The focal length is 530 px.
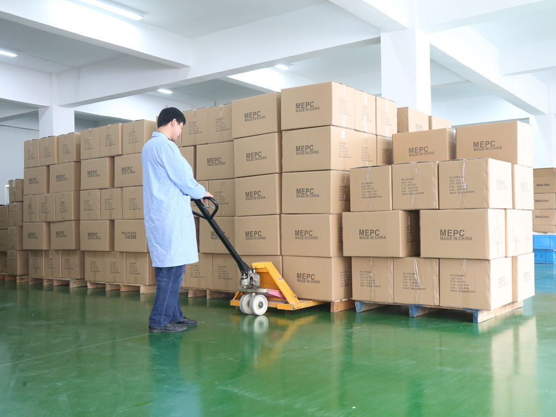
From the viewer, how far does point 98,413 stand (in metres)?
2.31

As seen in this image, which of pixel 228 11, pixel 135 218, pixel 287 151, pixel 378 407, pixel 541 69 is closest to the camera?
pixel 378 407

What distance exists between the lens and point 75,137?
738cm

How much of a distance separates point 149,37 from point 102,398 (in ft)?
22.7

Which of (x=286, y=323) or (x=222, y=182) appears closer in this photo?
(x=286, y=323)

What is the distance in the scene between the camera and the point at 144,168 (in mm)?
4079

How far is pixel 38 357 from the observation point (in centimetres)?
336

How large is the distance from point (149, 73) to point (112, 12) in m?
1.95

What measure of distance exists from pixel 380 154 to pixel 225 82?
722 cm

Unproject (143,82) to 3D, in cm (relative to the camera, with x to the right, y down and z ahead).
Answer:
(-244, -230, 976)

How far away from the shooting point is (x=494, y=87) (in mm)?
10015

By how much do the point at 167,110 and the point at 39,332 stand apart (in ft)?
6.50

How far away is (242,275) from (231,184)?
1.22 metres

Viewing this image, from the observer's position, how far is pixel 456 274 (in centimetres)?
409

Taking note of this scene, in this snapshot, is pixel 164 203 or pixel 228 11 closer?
pixel 164 203

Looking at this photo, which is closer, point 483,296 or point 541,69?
point 483,296

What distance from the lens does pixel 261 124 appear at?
5.05m

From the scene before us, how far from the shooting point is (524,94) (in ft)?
36.3

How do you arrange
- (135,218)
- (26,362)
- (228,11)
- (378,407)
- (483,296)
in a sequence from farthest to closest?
(228,11) > (135,218) > (483,296) > (26,362) > (378,407)

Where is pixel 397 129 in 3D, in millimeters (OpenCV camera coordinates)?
(1273, -835, 5632)

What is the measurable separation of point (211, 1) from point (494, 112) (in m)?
9.13

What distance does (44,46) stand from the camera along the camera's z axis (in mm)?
9308

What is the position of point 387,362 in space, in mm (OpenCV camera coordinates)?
(619, 872, 3008)
